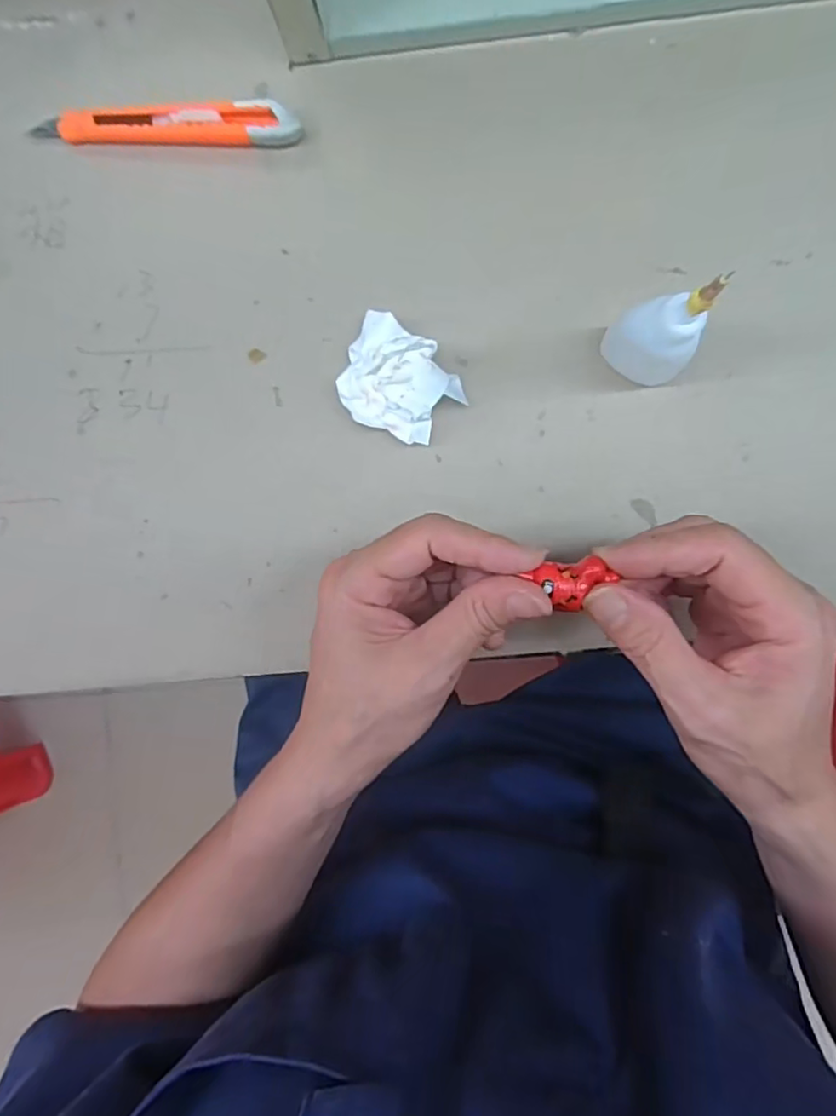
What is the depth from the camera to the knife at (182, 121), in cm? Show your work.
Opposite edges: (29, 131), (304, 131)
Physical size parallel to the image plane ≈ 13.5 cm
Apparent size = 304 − 29 = 275 px
Focal length ≈ 620 px
Distance = focal length × physical size ÷ apparent size = 620 × 13.5 ÷ 275 = 30.4 cm
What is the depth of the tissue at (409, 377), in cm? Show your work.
Opposite edges: (349, 345), (467, 405)
Physical size parallel to the image plane ≈ 6.1 cm
Apparent size = √((467 − 349)² + (405 − 345)²) = 132 px
Distance = focal length × physical size ÷ apparent size = 620 × 6.1 ÷ 132 = 28.7 cm
